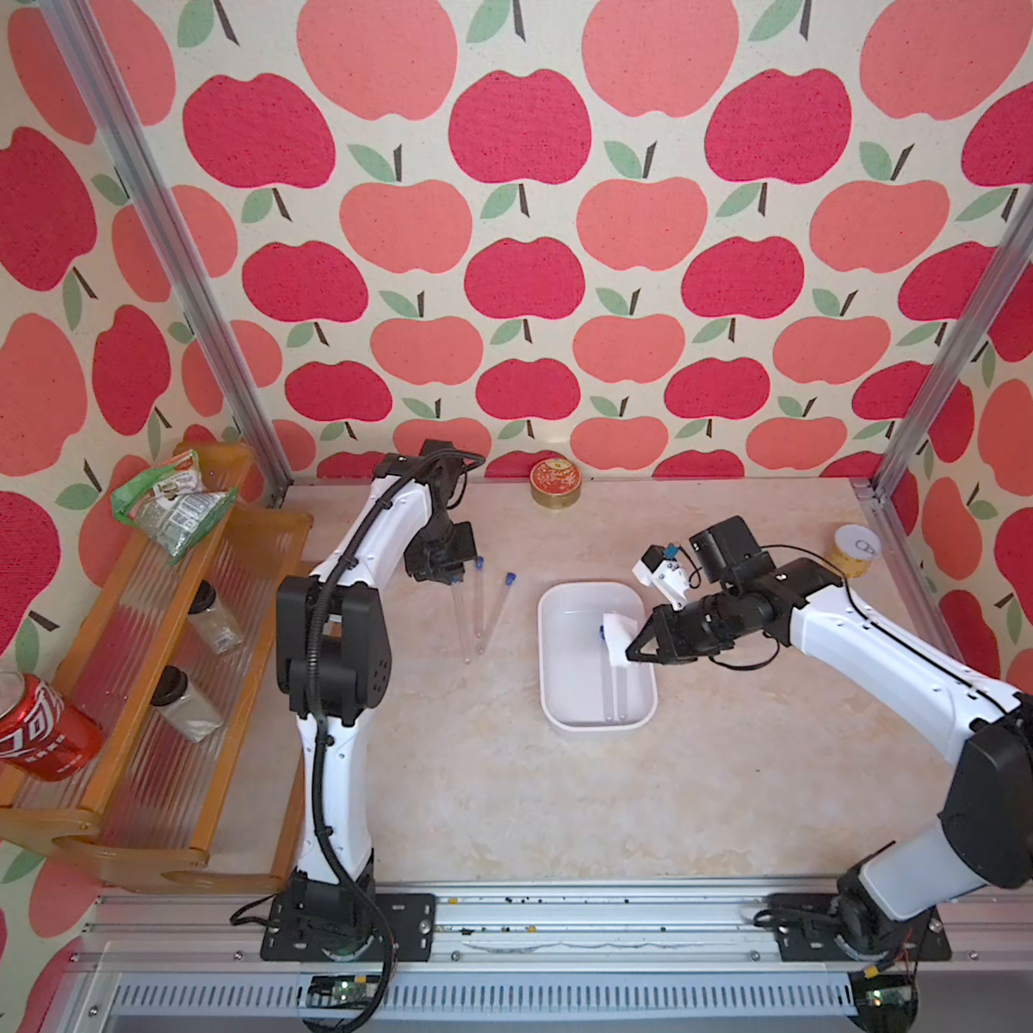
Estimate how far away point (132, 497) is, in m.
0.77
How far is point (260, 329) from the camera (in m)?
1.02
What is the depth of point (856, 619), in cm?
56.1
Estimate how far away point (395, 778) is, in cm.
87.0
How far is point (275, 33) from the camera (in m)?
0.74
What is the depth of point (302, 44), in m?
0.75
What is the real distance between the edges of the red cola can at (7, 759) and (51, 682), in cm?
6.6
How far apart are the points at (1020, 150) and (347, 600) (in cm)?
101.0
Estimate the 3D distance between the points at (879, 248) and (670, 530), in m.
0.54
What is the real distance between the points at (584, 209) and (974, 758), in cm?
81.0
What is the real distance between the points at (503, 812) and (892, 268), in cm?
97.4
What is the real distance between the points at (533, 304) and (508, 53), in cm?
32.0
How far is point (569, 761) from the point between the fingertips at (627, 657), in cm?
19.0
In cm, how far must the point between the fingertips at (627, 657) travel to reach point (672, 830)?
24.0
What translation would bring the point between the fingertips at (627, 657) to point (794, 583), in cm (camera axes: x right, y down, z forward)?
13.9, -10.9, -20.0
